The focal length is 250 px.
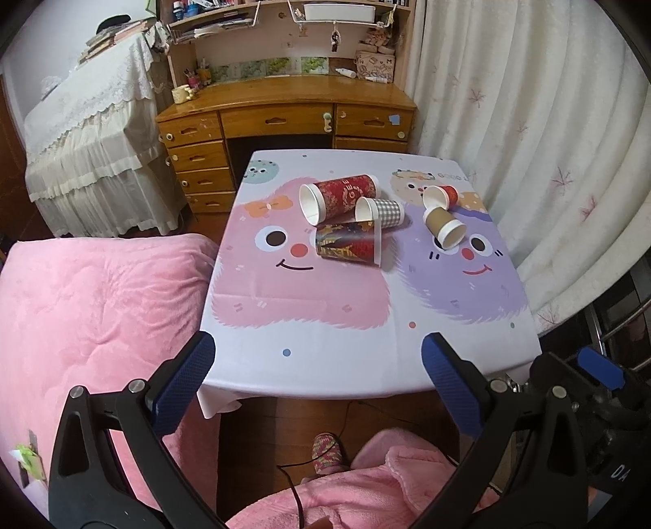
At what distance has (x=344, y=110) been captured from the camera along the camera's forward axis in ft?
3.309

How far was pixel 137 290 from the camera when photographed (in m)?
0.567

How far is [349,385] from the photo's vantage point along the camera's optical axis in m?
0.345

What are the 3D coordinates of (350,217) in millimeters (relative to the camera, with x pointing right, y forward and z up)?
(68, 554, 93)

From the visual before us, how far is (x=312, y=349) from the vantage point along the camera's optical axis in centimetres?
37.9

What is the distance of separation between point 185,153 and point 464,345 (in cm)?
152.0

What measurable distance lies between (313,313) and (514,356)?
0.416 m

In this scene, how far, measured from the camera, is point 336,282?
1.496 ft

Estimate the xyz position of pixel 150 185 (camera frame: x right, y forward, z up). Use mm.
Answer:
(-1041, 1230, 449)

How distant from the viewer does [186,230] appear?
4.948ft

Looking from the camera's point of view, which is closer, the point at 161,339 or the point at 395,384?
the point at 395,384

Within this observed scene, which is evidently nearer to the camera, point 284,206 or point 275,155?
point 284,206

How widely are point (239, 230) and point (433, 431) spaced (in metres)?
1.100

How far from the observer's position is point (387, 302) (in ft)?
1.417

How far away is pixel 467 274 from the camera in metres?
0.471

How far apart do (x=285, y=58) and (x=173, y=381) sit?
190.7cm
